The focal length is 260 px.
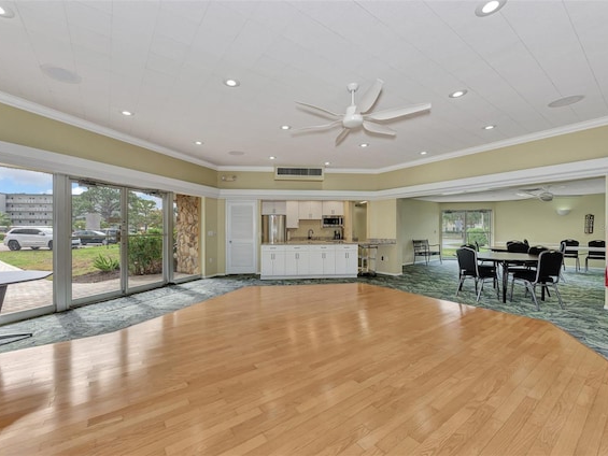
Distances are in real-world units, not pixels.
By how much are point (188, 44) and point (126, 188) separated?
12.4 ft

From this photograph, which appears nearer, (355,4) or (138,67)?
(355,4)

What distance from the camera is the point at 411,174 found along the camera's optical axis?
718 cm

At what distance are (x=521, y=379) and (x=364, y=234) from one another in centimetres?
710

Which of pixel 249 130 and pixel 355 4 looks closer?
pixel 355 4

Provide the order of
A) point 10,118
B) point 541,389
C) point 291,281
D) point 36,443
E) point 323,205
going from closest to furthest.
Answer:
point 36,443
point 541,389
point 10,118
point 291,281
point 323,205

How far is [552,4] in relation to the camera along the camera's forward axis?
7.25 feet

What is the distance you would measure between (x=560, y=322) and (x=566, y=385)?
2369 mm

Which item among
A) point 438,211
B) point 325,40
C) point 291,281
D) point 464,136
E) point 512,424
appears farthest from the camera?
point 438,211

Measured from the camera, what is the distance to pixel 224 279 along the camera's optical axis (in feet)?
22.4

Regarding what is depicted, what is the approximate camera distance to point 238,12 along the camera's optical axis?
217cm

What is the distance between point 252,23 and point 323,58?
32.4 inches

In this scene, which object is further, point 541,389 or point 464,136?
point 464,136

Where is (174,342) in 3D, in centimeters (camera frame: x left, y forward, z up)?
(143, 283, -126)

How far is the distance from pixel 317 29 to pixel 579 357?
4.03 m

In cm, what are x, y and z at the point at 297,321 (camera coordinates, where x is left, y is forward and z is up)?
(10, 355, -126)

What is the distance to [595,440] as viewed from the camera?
1635 mm

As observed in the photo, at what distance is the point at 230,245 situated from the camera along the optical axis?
738cm

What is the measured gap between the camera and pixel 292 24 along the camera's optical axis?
7.58 ft

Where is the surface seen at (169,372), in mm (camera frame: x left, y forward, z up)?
(1181, 2239, -1264)

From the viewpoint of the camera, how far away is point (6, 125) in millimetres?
3417

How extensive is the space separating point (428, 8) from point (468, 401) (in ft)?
10.1

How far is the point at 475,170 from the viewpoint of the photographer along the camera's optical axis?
599 centimetres
